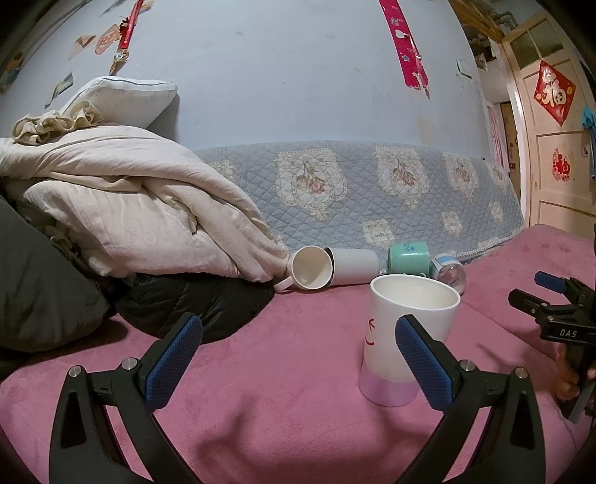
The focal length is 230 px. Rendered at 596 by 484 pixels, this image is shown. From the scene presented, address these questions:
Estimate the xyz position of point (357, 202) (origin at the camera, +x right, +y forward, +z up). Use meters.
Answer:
(0.168, 0.604, 0.127)

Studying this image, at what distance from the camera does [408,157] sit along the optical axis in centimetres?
62.0

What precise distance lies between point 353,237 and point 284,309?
1.015 ft

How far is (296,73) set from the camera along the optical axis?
1.971ft

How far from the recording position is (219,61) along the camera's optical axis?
55.5 centimetres

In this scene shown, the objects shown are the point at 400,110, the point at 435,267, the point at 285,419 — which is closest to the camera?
the point at 285,419

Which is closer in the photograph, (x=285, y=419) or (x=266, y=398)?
(x=285, y=419)

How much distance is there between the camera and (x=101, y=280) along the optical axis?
24.7 centimetres

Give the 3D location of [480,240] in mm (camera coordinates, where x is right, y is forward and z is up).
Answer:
(645, 611, 30)

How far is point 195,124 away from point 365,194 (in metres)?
0.568

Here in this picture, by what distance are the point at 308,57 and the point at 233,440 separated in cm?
93.8

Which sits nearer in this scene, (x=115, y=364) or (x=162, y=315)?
(x=115, y=364)

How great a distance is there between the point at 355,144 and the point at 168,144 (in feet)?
1.648

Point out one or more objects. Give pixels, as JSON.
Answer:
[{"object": "red diamond decoration", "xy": [554, 93]}]

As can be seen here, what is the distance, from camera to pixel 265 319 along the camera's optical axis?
0.333 m

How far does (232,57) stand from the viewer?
557 millimetres

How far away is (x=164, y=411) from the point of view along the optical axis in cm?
14.7

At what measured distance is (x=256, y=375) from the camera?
0.209m
